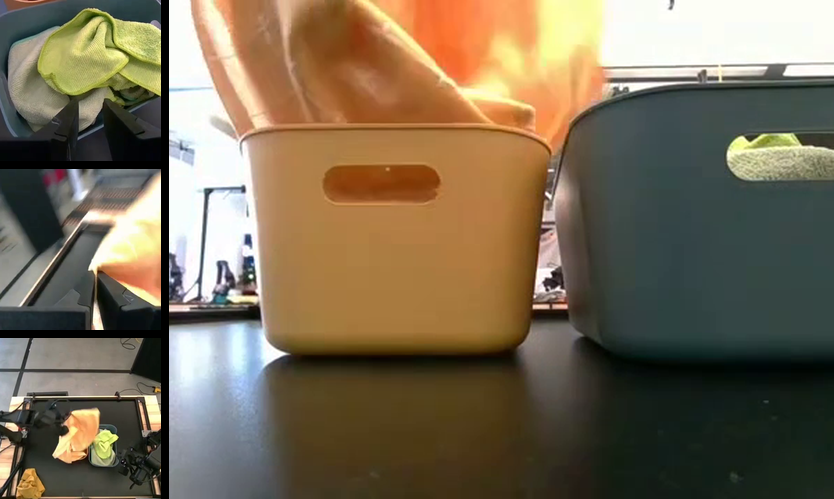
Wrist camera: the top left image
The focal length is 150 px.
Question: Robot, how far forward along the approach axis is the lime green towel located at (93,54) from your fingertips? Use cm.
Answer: 6.6

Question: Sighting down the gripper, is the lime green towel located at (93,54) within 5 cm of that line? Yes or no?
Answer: Yes.

